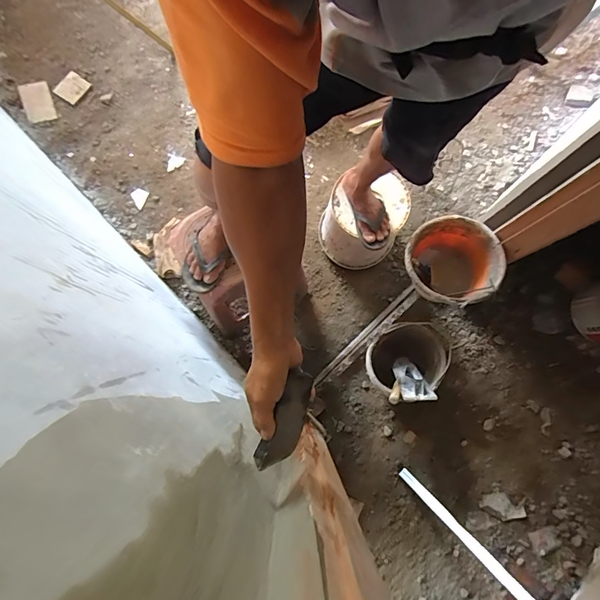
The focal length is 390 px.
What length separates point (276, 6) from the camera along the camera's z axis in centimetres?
23.5

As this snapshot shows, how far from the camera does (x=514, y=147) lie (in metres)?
1.701

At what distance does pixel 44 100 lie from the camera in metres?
1.735

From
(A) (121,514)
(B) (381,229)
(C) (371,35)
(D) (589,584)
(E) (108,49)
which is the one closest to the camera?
(A) (121,514)

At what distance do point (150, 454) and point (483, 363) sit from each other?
1.508 metres

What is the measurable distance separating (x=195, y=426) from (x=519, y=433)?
4.696 feet

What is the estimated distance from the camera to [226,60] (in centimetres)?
28.0

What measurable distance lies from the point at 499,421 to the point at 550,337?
1.299 feet

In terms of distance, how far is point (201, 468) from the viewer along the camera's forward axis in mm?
435

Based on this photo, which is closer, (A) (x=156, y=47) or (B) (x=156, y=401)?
(B) (x=156, y=401)

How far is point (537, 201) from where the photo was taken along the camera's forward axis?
0.965 metres

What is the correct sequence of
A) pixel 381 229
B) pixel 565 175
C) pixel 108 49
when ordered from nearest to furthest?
pixel 565 175 < pixel 381 229 < pixel 108 49

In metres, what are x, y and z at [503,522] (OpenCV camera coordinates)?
(0.761, 0.831, 1.458)

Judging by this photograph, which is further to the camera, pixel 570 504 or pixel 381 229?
pixel 570 504

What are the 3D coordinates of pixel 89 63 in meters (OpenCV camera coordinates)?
(-0.957, -1.075, 1.775)

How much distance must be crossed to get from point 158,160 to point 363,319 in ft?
3.661

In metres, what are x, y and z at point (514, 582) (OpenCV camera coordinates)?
(0.625, 0.824, 1.137)

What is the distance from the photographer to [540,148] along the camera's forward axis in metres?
1.689

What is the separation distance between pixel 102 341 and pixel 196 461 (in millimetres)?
194

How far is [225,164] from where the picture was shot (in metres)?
0.386

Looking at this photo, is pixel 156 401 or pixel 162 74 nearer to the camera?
pixel 156 401

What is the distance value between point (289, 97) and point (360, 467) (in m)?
1.426

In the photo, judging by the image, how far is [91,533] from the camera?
0.752 ft
